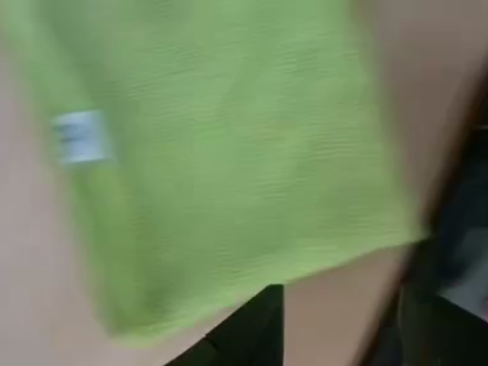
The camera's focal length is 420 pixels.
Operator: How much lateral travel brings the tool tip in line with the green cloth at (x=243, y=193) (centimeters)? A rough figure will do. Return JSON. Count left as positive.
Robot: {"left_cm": 4}
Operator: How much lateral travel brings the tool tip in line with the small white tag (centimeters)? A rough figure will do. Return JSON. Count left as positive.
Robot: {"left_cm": 11}
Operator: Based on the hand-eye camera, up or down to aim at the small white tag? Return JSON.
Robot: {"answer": "up"}
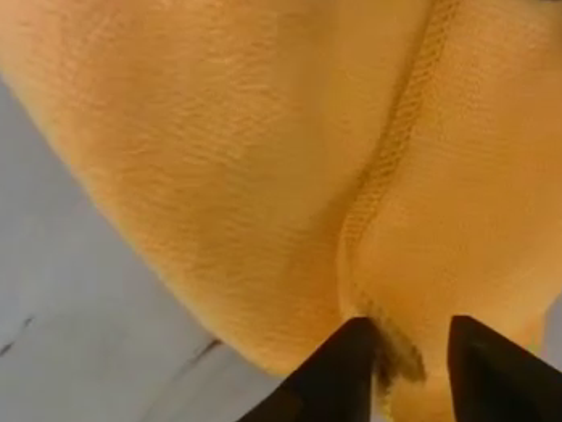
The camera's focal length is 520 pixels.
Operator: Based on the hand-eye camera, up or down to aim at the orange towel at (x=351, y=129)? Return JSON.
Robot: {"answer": "up"}
